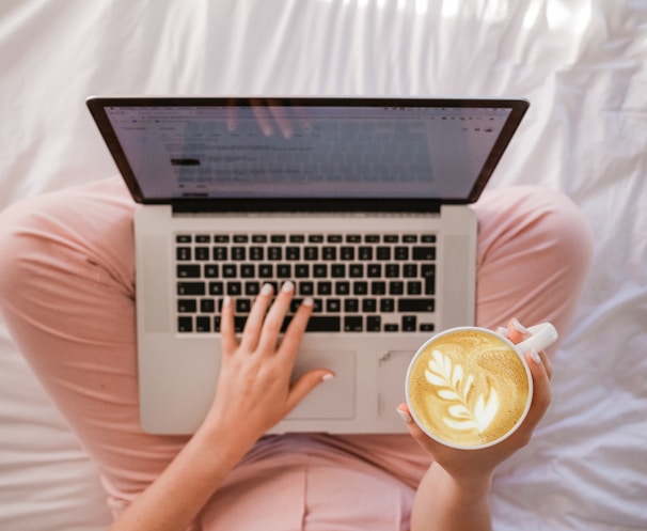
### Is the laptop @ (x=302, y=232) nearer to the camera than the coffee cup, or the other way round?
the coffee cup

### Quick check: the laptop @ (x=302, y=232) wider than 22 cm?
yes

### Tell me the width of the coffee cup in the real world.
around 9.8 cm

